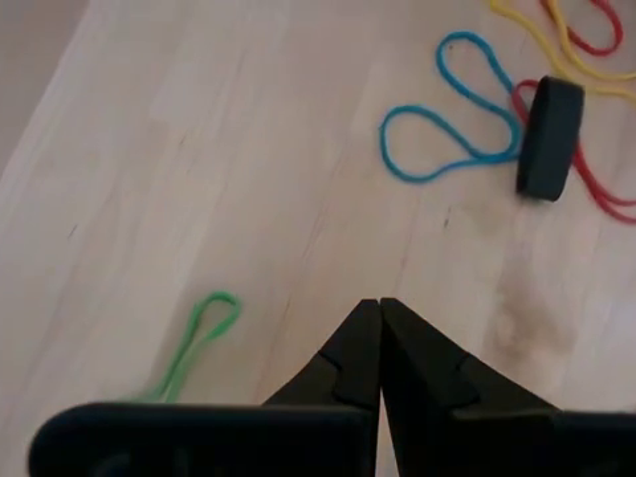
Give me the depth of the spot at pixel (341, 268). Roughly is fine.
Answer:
20 centimetres
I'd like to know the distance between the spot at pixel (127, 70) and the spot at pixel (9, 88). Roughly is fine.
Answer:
5 centimetres
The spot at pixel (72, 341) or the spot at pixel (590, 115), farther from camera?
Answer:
The spot at pixel (590, 115)
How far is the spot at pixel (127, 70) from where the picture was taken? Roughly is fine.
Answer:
21 centimetres
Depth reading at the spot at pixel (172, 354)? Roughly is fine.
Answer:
19 centimetres
